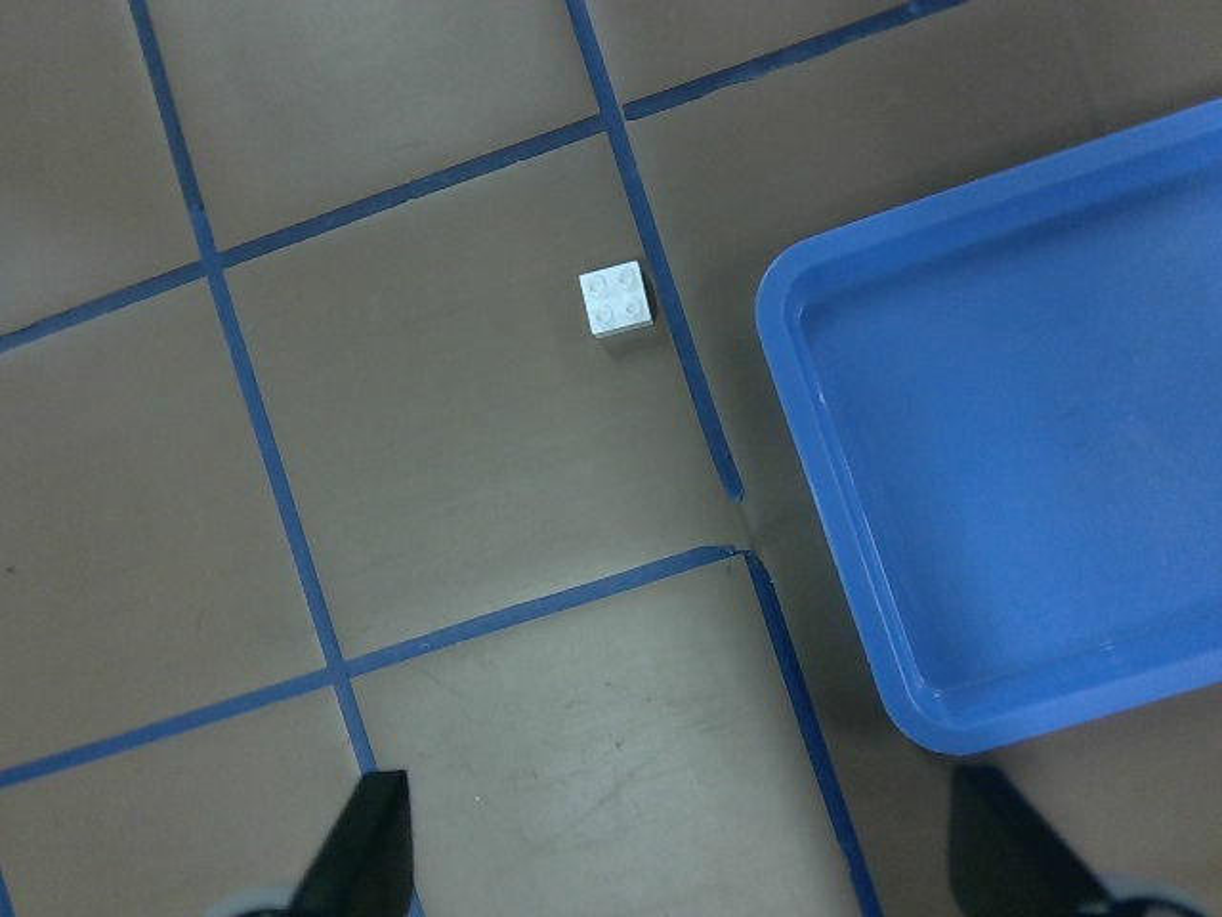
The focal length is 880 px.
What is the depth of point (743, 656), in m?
0.455
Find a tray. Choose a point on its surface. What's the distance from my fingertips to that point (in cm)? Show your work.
Where the fingertips would meet: at (684, 779), depth ~ 16.0 cm
Tray: at (995, 352), depth ~ 43.5 cm
Forward = object depth - fingertip depth = 43.5 - 16.0 = 27.5 cm
Right of the fingertips ~ 17.3 cm
Down from the fingertips ~ -11.0 cm
Distance = sqrt(forward**2 + right**2 + down**2) = sqrt(27.5**2 + 17.3**2 + (-11.0)**2) = 34.3 cm
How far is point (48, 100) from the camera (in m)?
0.497
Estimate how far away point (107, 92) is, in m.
0.492
